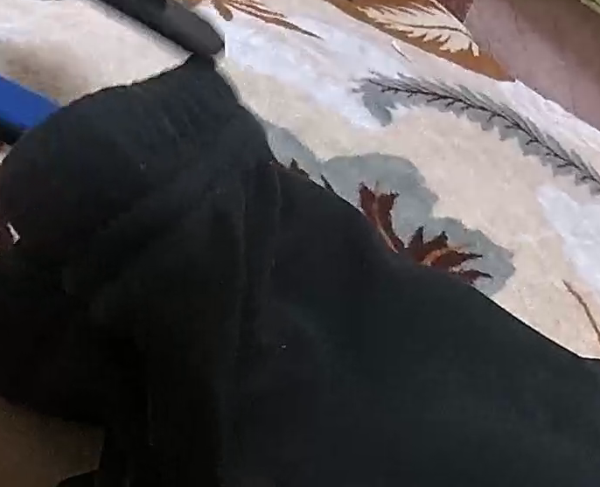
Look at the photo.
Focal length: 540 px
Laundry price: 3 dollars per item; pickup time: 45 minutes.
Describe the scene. A large dark garment with a gathered, elastic-looking band lies across a patterned fabric surface. The surface is mostly cream and white, with grey, brown and dark red leaf-like designs. Part of a blue object and a dark object show at the upper left.
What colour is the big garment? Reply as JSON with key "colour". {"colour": "black"}
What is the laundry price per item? The laundry price is 3 dollars per item.
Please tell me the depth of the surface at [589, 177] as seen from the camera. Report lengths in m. 0.338
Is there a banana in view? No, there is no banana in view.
